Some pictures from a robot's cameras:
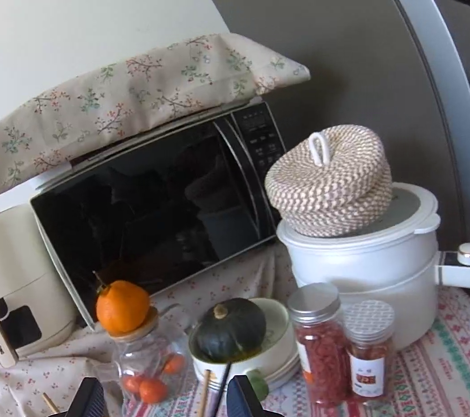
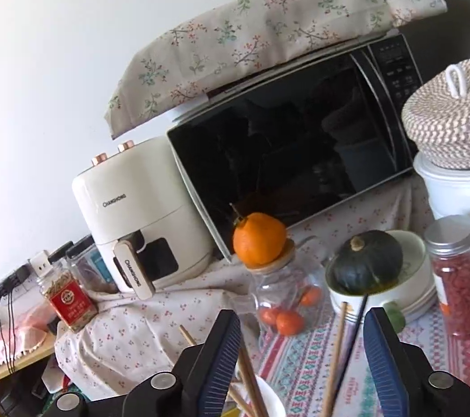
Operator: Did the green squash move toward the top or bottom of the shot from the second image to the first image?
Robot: Bottom.
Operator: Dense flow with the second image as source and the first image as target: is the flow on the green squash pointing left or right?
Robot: Left.
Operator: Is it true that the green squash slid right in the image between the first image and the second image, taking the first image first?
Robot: Yes.
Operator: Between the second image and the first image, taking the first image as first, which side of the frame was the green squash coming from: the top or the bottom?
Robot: The bottom.
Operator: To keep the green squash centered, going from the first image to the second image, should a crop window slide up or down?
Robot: Up.
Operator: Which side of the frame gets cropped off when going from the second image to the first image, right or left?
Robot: Left.
